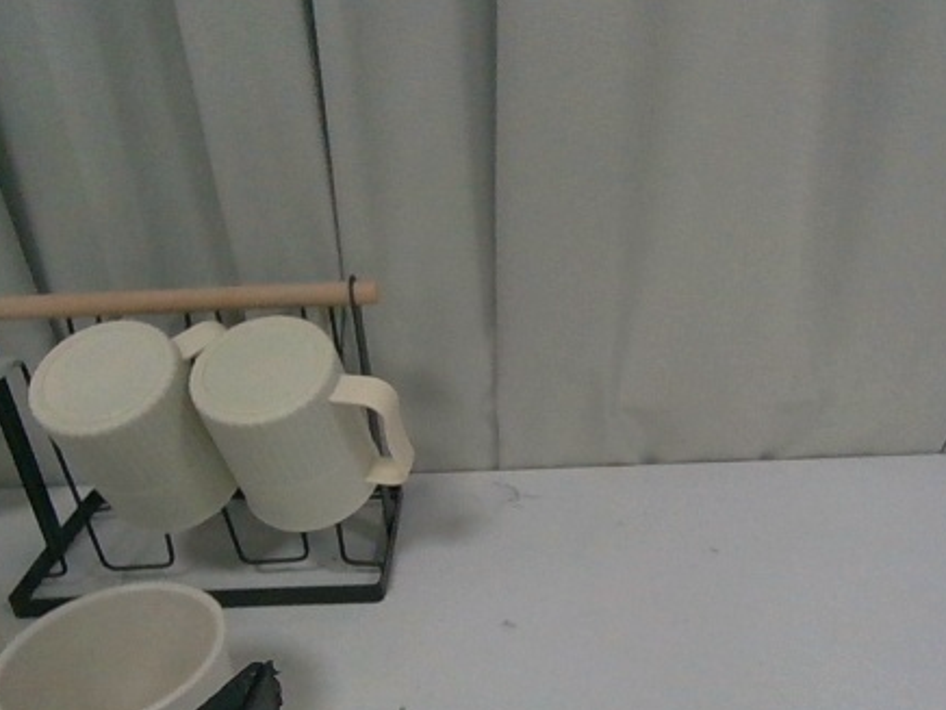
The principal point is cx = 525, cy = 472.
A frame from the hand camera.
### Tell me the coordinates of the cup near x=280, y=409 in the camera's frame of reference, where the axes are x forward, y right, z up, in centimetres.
(41.8, -11.9, 3.1)

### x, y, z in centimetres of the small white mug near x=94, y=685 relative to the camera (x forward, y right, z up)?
(39.6, -19.9, -9.8)

